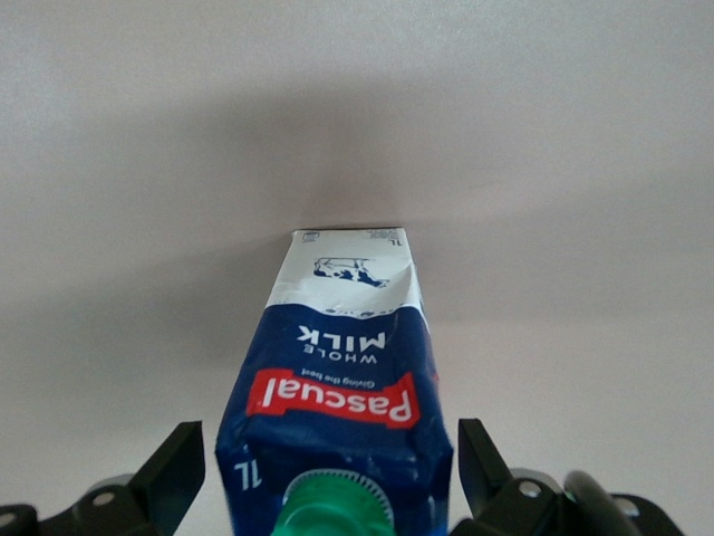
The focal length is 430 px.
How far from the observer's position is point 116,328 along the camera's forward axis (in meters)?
0.337

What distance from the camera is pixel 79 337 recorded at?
0.341m

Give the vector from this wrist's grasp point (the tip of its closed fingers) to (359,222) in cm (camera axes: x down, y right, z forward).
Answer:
(-9.2, 1.1, 12.9)

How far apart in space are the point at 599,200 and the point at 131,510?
297 millimetres

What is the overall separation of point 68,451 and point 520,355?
1.360ft

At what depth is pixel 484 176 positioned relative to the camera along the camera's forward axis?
0.277 m

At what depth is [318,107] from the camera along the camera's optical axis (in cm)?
26.1

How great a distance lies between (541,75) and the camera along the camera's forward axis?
0.250 metres

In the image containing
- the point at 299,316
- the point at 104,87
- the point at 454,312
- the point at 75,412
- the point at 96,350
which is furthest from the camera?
the point at 75,412

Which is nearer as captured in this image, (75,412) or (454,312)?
(454,312)

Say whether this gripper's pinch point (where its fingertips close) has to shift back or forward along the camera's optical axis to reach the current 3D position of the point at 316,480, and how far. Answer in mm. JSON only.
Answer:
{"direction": "back", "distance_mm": 38}

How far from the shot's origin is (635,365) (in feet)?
1.113

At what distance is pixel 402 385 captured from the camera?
0.152 meters

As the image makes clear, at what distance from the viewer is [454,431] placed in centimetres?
37.4

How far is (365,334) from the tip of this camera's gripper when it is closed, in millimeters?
39

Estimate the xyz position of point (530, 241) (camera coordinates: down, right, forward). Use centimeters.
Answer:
(-1.9, 11.7, 29.6)

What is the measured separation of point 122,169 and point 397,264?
19.2 cm

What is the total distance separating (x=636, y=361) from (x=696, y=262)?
0.088 metres

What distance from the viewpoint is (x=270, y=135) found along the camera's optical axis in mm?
269

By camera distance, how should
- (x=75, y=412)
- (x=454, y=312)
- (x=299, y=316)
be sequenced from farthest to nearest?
(x=75, y=412), (x=454, y=312), (x=299, y=316)

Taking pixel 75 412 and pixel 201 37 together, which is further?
pixel 75 412

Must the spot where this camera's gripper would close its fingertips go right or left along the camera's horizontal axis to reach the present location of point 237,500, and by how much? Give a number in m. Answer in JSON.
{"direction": "left", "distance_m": 0.027}

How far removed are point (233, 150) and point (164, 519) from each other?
21.4cm

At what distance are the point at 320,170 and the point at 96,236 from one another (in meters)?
0.167

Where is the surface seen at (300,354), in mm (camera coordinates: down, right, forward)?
(33, -23, 166)

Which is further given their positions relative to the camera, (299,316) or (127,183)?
(127,183)

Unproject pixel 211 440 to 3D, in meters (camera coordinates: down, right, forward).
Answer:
(0.154, -0.134, 0.388)
